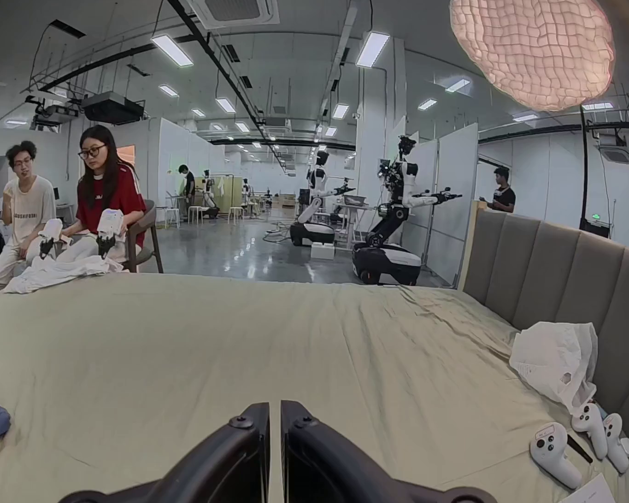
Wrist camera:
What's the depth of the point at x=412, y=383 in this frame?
That's 16.7 inches.

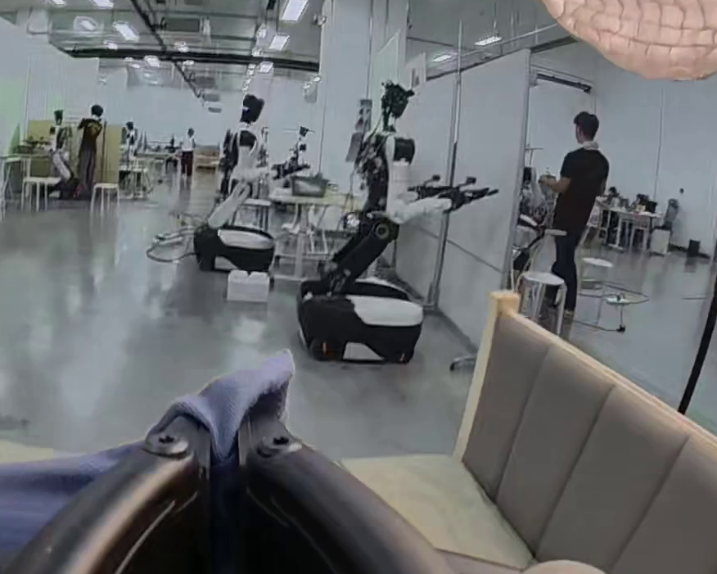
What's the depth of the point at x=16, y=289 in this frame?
That's 93.6 inches.

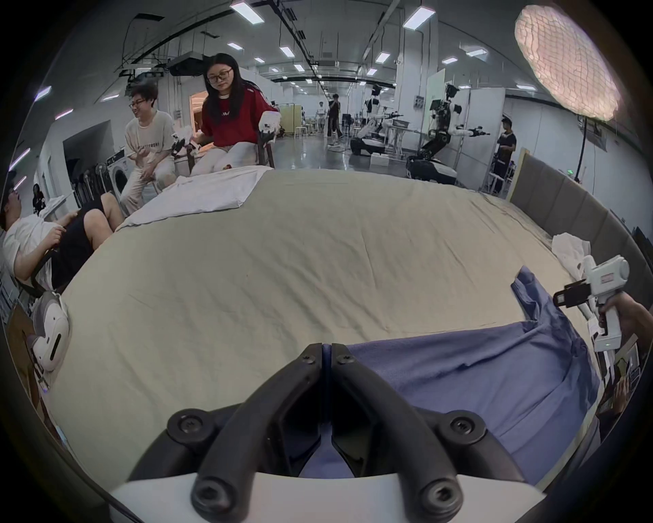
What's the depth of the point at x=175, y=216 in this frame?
That's 19.0 inches.

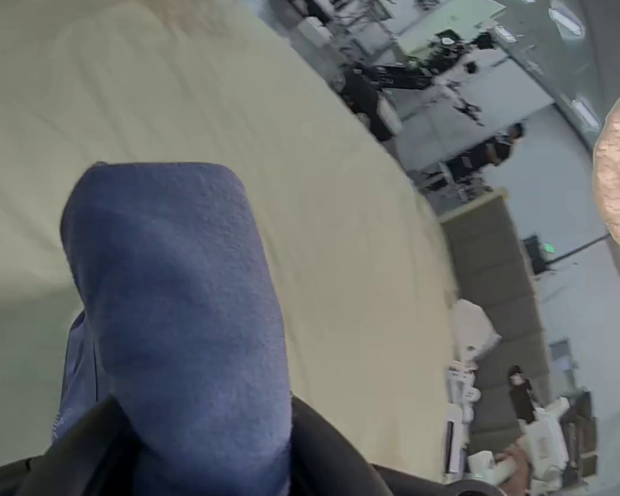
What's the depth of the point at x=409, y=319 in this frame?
That's 34.3 inches.

